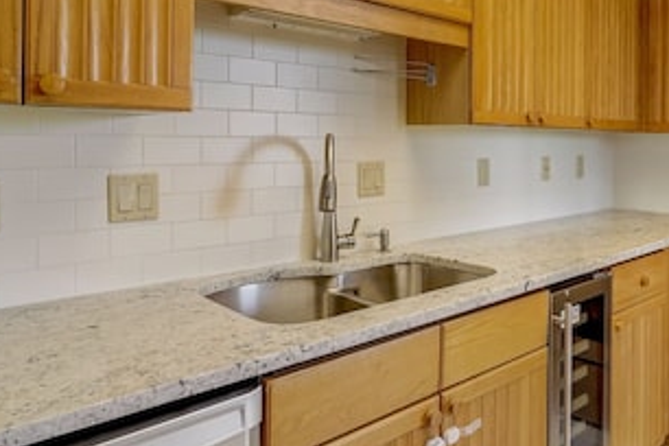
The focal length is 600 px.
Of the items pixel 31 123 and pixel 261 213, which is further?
pixel 261 213

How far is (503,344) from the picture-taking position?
1587mm

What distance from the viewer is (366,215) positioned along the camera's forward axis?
2080mm

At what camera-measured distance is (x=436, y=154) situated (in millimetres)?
2269

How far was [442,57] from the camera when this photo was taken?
201 cm

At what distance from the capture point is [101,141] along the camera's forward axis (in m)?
1.56

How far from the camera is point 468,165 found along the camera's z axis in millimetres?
2404

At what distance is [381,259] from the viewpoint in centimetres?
198

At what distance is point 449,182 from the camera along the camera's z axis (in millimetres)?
2335

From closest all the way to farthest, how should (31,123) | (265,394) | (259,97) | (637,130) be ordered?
(265,394) → (31,123) → (259,97) → (637,130)

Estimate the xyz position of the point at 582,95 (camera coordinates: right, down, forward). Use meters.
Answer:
(1.05, -0.54, 2.38)

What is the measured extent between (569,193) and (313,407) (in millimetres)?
2114

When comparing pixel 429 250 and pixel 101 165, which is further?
pixel 429 250

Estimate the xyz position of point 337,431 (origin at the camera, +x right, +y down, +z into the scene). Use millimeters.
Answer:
(17, 406, 1274)

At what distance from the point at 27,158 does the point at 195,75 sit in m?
0.45

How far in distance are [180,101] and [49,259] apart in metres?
0.49

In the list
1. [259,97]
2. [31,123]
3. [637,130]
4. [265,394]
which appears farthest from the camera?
[637,130]

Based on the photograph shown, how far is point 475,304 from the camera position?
1.49 metres

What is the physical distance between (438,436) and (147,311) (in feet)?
2.34

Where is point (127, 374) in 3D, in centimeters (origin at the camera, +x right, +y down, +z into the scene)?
(-32, 24, 108)

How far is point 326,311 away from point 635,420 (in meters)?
1.25

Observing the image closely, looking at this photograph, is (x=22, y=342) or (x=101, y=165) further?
(x=101, y=165)

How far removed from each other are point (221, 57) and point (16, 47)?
1.99ft
